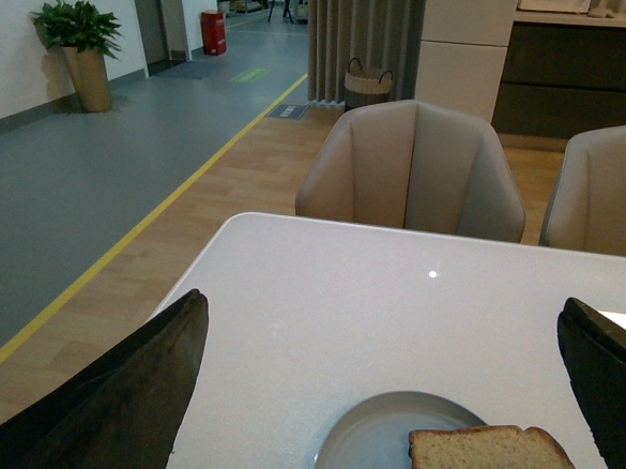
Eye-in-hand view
Depth estimate for the bread at pixel (482,447), please. (Unit: cm) Roughly is fine. Reply in plain English.
Answer:
Seen from the camera, the bread at pixel (482,447) lies at a depth of 41cm.
Give me the in-plane correction for aiming the gripper at the bread at pixel (482,447). (Unit: cm) Roughly is fine. Reply in plain English.
Answer:
To line the gripper up with the bread at pixel (482,447), it should move 13cm right and 33cm down.
